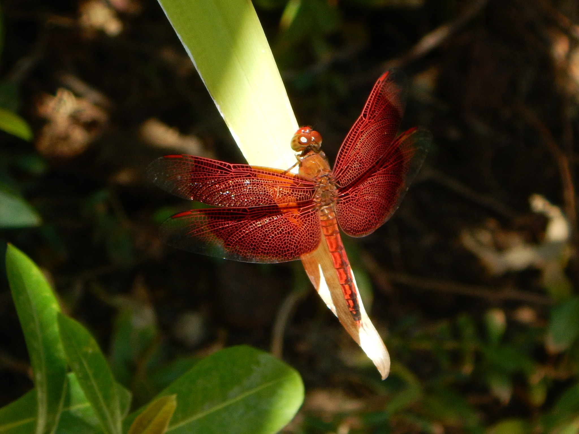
The twig seen at column 451, row 285 or the red dragonfly seen at column 303, row 195: which one is farther away from the camera? Answer in JSON.
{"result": "twig"}
What is the distance between the camera and the spot at column 133, row 49, in centimetres? Round it. Answer in JSON.
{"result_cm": 21}
I'd like the distance from the camera to the spot at column 296, row 76. In centimetres, please. Round it. Answer in JSON.
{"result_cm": 21}
Say how far the twig seen at column 451, row 285 is from the red dragonfly seen at column 303, row 195. In centimetres, please. Round it. Answer in JSON.
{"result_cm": 12}
Determine the distance from the spot at column 133, row 49 to the spot at column 279, row 162. In centimetres, please. Round it. Answer in JSON.
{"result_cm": 11}
Under 7 centimeters from the camera, the spot at column 279, row 162? Answer in JSON.
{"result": false}
From the camera's point of view, is the spot at column 293, row 143 more than 9 centimeters away? Answer in JSON.
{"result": true}
